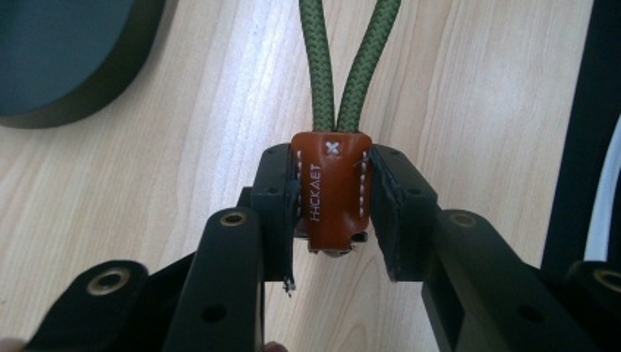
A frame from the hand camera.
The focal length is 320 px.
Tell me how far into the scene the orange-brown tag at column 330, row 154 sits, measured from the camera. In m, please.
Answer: 0.094 m
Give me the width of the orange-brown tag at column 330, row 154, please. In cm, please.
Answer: 2.0 cm
